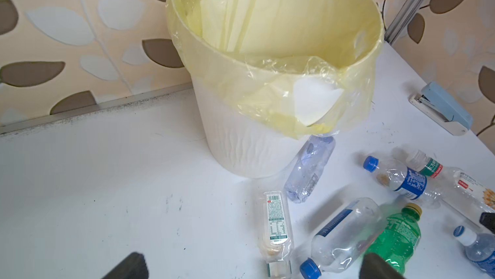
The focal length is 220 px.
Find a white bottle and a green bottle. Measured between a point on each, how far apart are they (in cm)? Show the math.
White bottle: at (345, 237), depth ≈ 37.2 cm
Green bottle: at (396, 242), depth ≈ 38.4 cm
Offset across the image ≈ 9.4 cm
Depth offset = 38.4 - 37.2 = 1.2 cm
Straight-line distance = sqrt(offset across the image^2 + depth offset^2) = sqrt(9.4^2 + 1.2^2) = 9.5 cm
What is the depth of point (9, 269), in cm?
35.0
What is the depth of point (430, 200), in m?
0.442
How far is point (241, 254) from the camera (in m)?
0.396
